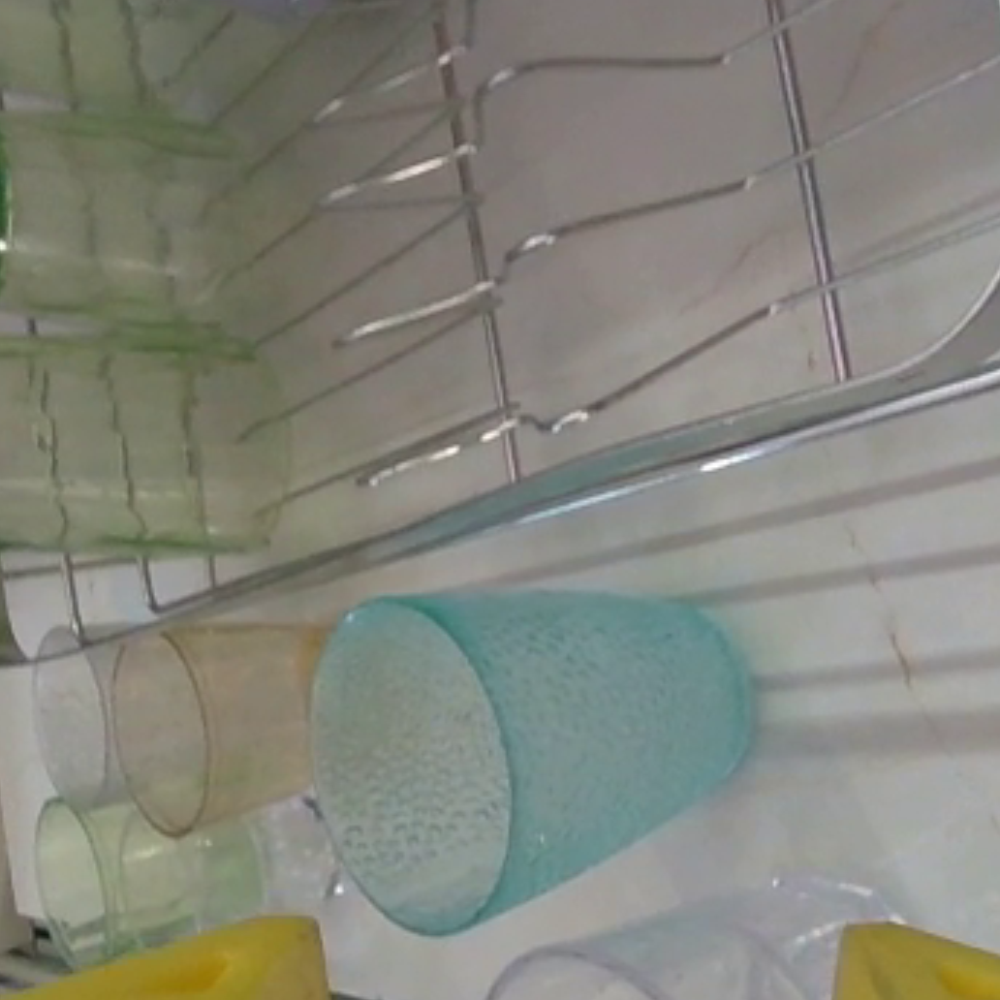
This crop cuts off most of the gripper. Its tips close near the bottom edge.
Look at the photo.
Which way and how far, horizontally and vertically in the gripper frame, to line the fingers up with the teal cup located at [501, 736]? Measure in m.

The in-plane displacement from the gripper axis to the teal cup located at [501, 736] amounts to 0.015 m to the left and 0.063 m down.

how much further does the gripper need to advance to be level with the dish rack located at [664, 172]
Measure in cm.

About 25.4 cm along the axis.

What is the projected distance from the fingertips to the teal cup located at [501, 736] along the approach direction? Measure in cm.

About 12.2 cm along the axis.

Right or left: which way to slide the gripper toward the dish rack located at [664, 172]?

From what I can see, right.

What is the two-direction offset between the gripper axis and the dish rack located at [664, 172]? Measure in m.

The gripper should go 0.023 m to the right and 0.028 m up.

